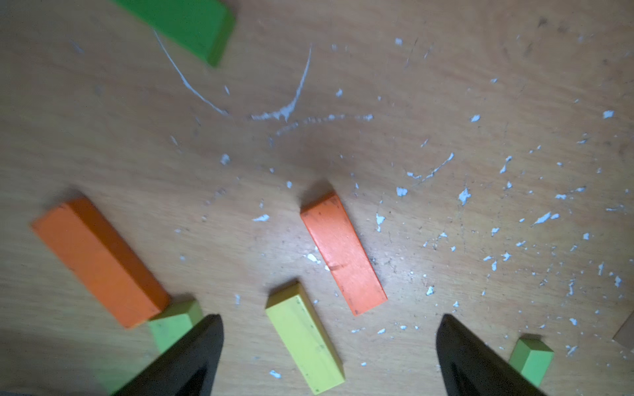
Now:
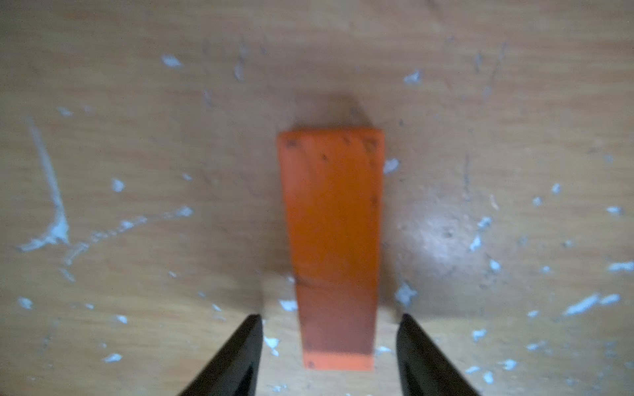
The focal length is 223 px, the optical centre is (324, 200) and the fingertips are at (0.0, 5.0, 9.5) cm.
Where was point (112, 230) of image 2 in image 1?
[320, 118]
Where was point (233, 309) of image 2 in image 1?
[366, 189]
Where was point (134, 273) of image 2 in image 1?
[317, 150]
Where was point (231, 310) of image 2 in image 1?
[364, 189]
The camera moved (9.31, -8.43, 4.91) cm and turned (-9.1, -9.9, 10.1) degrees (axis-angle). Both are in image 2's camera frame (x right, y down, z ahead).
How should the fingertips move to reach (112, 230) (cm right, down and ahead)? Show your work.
In image 1: (320, 118)
Lens distortion: small
Without the rotation = (320, 118) rotated by (9.1, 9.9, -10.1) degrees = (341, 73)
Shift in x = 341 - 112 = 229 px
Pixels from centre = 341 - 324 = 17 px
Depth = (focal length * move right - pixels from centre * move ahead) / shift = (223 * 9.31 - 17 * 4.91) / 229 = (2076.13 - 83.47) / 229 = 1992.66 / 229 = 8.7 cm
Right of the camera = (x - centre x) * depth / focal length = (112 - 324) * 8.7 / 223 = -8.3 cm
Down from the camera = (y - centre y) * depth / focal length = (230 - 200) * 8.7 / 223 = 1.2 cm
Offset = (right, down, depth) - fingertips = (-8.3, 1.2, 8.7) - (0.0, 5.0, 9.5) = (-8.3, -3.8, -0.8) cm
Between the fingers? no
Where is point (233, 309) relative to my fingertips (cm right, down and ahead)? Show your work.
In image 1: (366, 189)
Lens distortion: small
Without the rotation = (366, 189) rotated by (9.1, 9.9, -10.1) degrees = (403, 140)
Shift in x = 403 - 233 = 170 px
Pixels from centre = 403 - 324 = 79 px
Depth = (focal length * move right - pixels from centre * move ahead) / shift = (223 * 9.31 - 79 * 4.91) / 170 = (2076.13 - 387.89) / 170 = 1688.24 / 170 = 9.9 cm
Right of the camera: about -4.1 cm
Down from the camera: about 4.6 cm
Offset = (right, down, depth) - fingertips = (-4.1, 4.6, 9.9) - (0.0, 5.0, 9.5) = (-4.1, -0.4, 0.4) cm
Between the fingers? maybe
